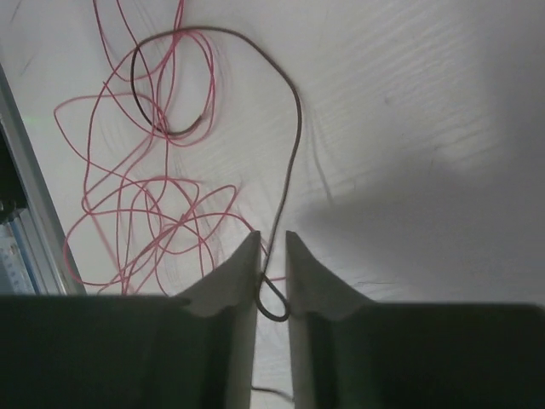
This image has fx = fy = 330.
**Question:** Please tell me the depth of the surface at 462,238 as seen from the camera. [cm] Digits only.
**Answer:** 12.8

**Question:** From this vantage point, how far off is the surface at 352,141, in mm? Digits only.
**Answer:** 143

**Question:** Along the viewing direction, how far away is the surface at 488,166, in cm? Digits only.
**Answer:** 11.9

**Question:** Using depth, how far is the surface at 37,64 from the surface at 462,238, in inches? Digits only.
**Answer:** 12.8

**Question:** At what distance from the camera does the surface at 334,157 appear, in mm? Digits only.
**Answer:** 148

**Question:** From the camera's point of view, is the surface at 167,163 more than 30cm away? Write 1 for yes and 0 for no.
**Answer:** 0

